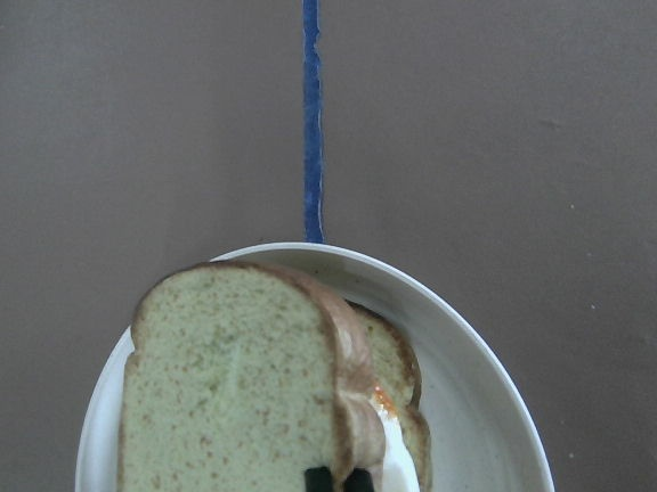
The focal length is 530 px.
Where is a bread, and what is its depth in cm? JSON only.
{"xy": [250, 383], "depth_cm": 14.7}
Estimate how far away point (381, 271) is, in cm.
21.6
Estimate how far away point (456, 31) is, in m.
0.25
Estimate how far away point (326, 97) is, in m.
0.27
